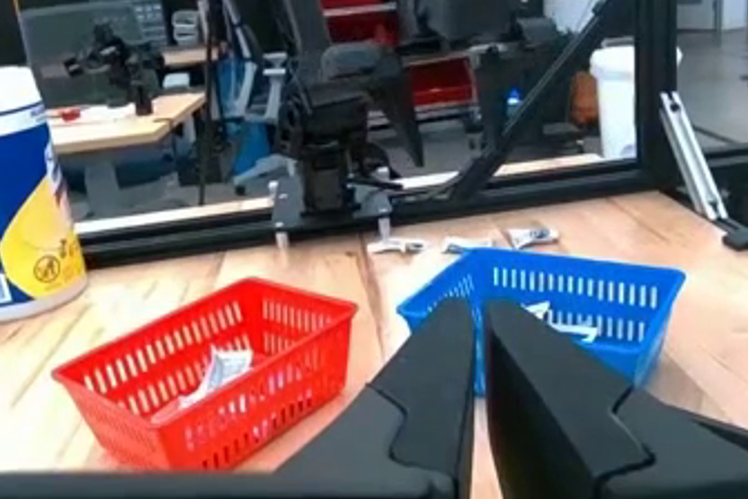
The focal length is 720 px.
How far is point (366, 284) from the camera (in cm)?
63.0
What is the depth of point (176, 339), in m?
0.463
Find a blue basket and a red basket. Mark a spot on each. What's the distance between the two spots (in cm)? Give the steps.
Blue basket: at (611, 295), depth ≈ 47.8 cm
Red basket: at (125, 379), depth ≈ 43.8 cm
Offset in the image plane ≈ 31.0 cm
Depth offset = 47.8 - 43.8 = 4.0 cm
Total distance = √(offset in the image plane² + depth offset²) = √(31.0² + 4.0²) = 31.3 cm
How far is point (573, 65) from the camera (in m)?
0.743
